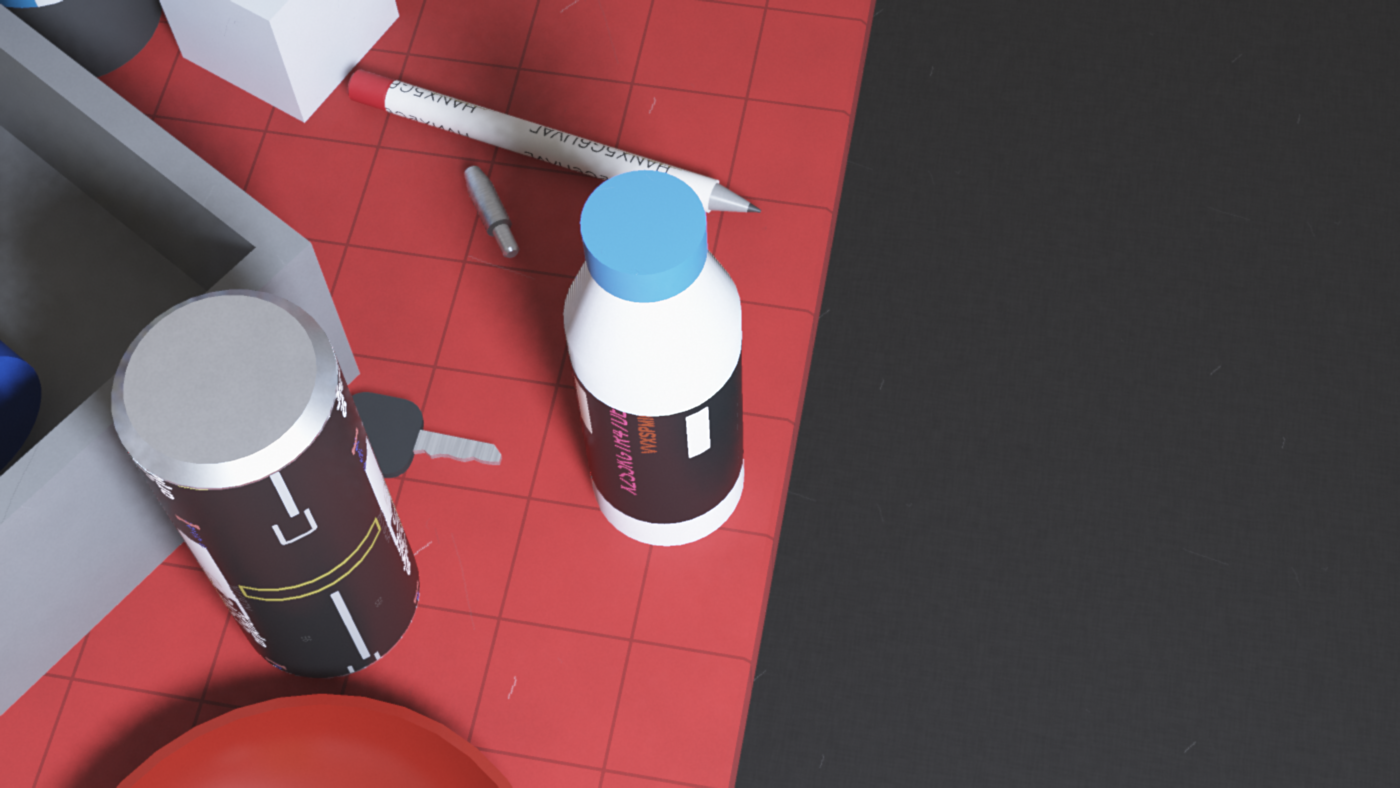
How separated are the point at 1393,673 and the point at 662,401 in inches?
34.94

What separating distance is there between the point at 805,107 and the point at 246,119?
188 mm

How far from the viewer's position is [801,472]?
4.324ft

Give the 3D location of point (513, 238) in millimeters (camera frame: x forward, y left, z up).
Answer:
(621, 60, 50)

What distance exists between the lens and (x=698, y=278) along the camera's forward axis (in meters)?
0.476

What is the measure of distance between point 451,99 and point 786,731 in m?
0.681

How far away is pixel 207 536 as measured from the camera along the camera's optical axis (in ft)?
1.541

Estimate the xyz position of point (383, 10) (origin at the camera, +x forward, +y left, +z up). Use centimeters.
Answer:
(66.2, 10.8, 13.1)

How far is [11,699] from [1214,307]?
3.281 feet

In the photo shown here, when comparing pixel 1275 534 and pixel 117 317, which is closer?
pixel 117 317

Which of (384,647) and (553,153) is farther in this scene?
(553,153)

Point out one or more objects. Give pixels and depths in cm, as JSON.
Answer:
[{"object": "can", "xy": [269, 478], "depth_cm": 44.6}, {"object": "pen", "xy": [527, 137], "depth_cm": 63.4}]

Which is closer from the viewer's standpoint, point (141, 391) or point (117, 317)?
point (141, 391)

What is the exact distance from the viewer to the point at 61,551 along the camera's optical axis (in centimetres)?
53.1

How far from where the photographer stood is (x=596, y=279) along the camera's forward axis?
46.9 centimetres

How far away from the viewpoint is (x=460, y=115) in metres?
0.639

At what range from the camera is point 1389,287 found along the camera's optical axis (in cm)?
137.4

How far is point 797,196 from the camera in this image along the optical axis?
632 mm
